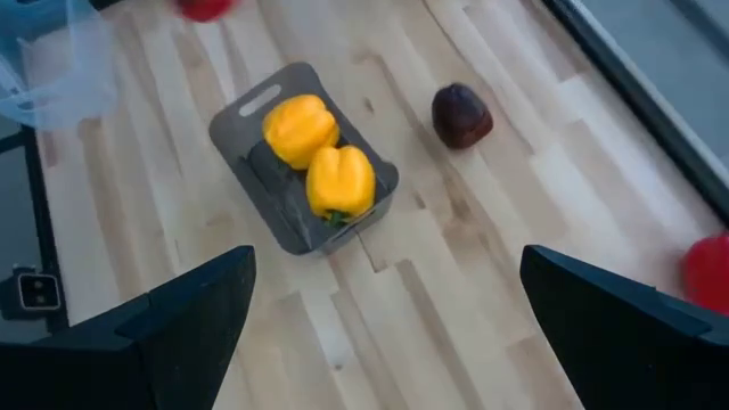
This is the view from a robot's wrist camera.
Is the yellow pepper at (300, 124) more than 36 millimetres wide, edge to edge?
Answer:
Yes
What's the range from the camera to the yellow pepper at (300, 124)? No need to be exact. Don't use digits.
Answer:
Four hundred seven millimetres
distance from camera to the red pepper at (704, 267)? No need to be exact. Don't use digits.
Answer:
Three hundred fifty-five millimetres
